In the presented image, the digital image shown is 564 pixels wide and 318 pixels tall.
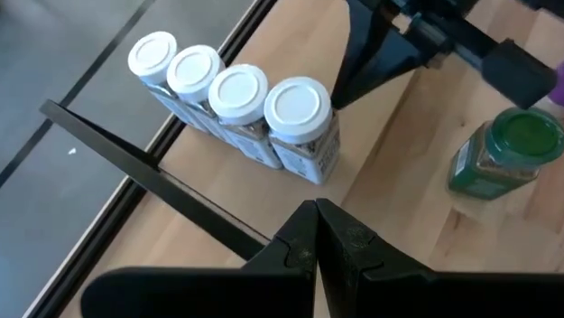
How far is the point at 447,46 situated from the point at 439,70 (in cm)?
19.8

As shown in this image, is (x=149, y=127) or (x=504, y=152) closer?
(x=504, y=152)

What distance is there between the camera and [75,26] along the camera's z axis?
1.893 meters

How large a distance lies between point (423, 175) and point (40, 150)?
1.923 metres

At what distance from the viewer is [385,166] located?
12.46 inches

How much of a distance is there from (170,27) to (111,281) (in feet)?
6.292

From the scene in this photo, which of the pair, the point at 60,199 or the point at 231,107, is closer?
the point at 231,107

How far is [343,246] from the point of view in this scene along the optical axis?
0.068 meters

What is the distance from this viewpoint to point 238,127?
224mm

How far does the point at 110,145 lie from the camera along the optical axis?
17.8cm

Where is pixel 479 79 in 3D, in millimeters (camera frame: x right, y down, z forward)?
(225, -90, 327)

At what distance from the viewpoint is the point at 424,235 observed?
284mm

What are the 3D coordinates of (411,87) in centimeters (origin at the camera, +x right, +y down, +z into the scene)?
(15.4, -8.5, 34.3)

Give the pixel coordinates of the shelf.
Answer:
(189, 192)

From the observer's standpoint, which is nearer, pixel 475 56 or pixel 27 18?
pixel 475 56

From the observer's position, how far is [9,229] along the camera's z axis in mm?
1426

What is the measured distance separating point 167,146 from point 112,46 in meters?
1.746

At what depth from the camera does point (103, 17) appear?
1.858 m
